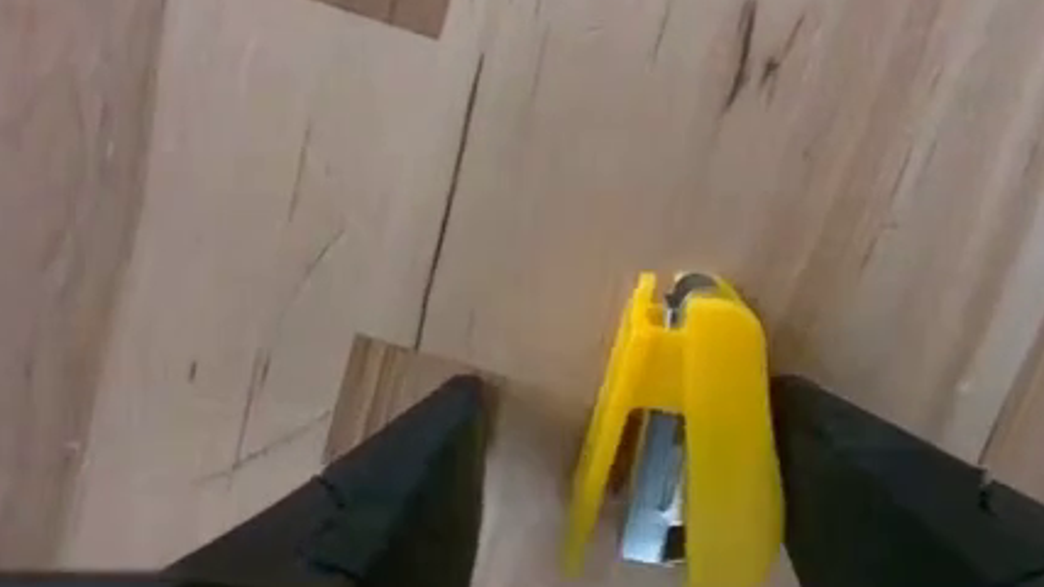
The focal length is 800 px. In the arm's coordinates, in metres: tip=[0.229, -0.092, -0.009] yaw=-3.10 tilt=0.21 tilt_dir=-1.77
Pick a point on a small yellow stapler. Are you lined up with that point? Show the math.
Small yellow stapler: at (688, 439)
Going straight down, the gripper lands at: (624, 424)
Gap right in the image ≈ 0.003 m
Gap up in the image ≈ 0.006 m
Image right, in the arm's axes = (cos(yaw), sin(yaw)) = (cos(-3.10), sin(-3.10)) = (-0.999, -0.042)
Image up, in the arm's axes = (-sin(yaw), cos(yaw)) = (0.042, -0.999)
Move = gap right × image right + gap up × image up = 0.003 × (-0.999, -0.042) + 0.006 × (0.042, -0.999) = (-0.003, -0.006) m
Target = tip + move = (0.229, -0.092) + (-0.003, -0.006) = (0.226, -0.098) m
Length of the move = √((-0.003)² + (-0.006)²) = 0.007 m
Lined up (within 0.02 m)? 0.007 < 0.02, so yes
